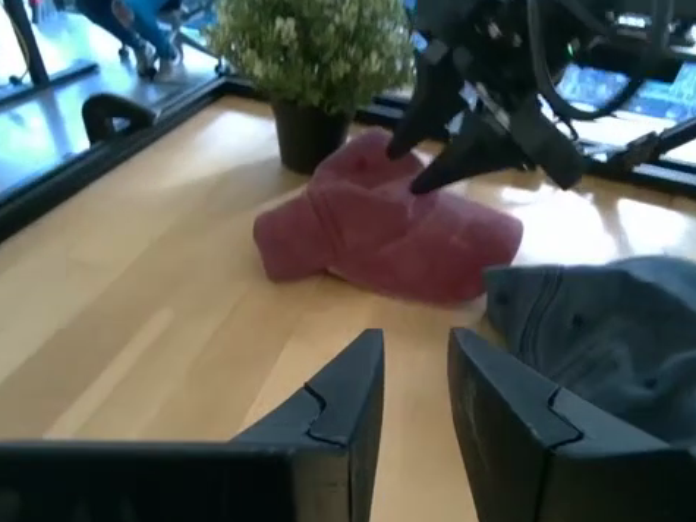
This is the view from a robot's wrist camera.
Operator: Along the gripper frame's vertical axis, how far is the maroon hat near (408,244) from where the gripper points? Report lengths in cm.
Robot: It's 5.3cm down.
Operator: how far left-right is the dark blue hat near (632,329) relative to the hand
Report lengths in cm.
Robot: From here, 16.1cm to the right.
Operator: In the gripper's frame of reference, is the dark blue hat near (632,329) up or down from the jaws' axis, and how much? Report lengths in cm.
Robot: Move 9.0cm down.
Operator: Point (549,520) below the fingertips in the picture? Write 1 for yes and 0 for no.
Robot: 1.
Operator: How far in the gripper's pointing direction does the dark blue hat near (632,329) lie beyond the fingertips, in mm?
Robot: 187mm forward.
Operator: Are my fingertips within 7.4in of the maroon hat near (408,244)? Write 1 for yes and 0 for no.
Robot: 0
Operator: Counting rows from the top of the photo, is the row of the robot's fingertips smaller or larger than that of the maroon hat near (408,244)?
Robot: The row number is larger for the robot's fingertips.
